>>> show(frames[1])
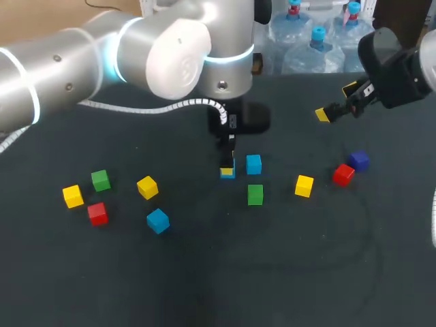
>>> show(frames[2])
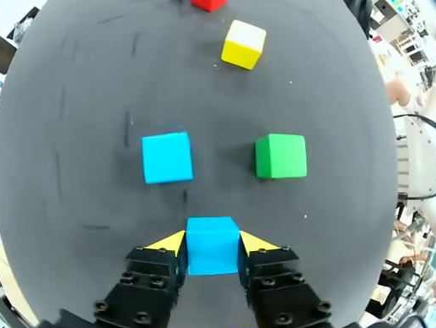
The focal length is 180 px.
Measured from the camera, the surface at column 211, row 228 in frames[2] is 0.100 m away.
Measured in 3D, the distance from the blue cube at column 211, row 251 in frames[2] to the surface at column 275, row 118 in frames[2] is 0.119 m.
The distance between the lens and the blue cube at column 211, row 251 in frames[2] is 0.094 m.
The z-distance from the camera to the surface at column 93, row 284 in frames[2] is 0.122 m.
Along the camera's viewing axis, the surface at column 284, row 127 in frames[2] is 0.150 m out.
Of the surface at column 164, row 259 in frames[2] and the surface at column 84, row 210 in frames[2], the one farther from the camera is the surface at column 84, row 210 in frames[2].
